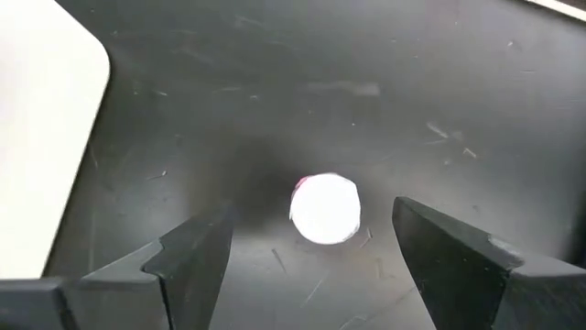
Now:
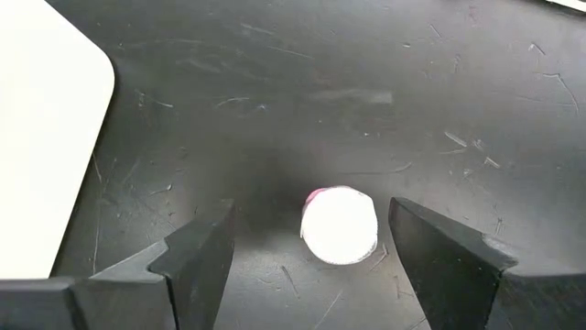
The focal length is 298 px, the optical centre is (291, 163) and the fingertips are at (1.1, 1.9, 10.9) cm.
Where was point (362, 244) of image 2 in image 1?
[346, 225]
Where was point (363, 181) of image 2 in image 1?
[351, 170]
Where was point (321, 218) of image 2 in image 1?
[310, 202]
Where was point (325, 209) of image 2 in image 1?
[313, 194]
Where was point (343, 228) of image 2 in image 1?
[329, 211]
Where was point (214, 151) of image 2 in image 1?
[208, 139]
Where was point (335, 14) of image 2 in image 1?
[325, 9]
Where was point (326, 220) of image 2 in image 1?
[314, 204]
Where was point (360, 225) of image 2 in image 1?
[344, 208]
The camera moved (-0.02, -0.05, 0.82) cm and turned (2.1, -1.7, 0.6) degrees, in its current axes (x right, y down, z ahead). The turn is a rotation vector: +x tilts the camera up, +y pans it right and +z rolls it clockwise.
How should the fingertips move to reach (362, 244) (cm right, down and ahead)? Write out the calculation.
In image 1: (346, 225)
Lens distortion: small
Without the rotation = (346, 225) rotated by (-2.1, 1.7, -0.6) degrees = (356, 236)
Shift in y = 236 - 244 = -8 px, too small to triangulate
Estimated depth ≈ 9.5 cm
Right of the camera = (x - centre x) * depth / focal length = (362 - 291) * 9.5 / 298 = 2.3 cm
Down from the camera = (y - centre y) * depth / focal length = (244 - 163) * 9.5 / 298 = 2.6 cm
From the fingertips = (right, down, depth) - fingertips = (2.3, 2.6, 9.5) - (1.1, 1.9, 10.9) = (1.2, 0.7, -1.4) cm
If I closed now, would that point be between the fingertips? yes
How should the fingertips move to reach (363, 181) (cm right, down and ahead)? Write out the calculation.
In image 1: (351, 170)
Lens distortion: small
Without the rotation = (351, 170) rotated by (-2.1, 1.7, -0.6) degrees = (360, 180)
Shift in x = 360 - 363 = -3 px, too small to triangulate
Estimated depth ≈ 16.6 cm
Right of the camera = (x - centre x) * depth / focal length = (363 - 291) * 16.6 / 298 = 4.0 cm
Down from the camera = (y - centre y) * depth / focal length = (181 - 163) * 16.6 / 298 = 1.0 cm
From the fingertips = (right, down, depth) - fingertips = (4.0, 1.0, 16.6) - (1.1, 1.9, 10.9) = (2.9, -0.9, 5.7) cm
If I closed now, would that point be between the fingertips? no
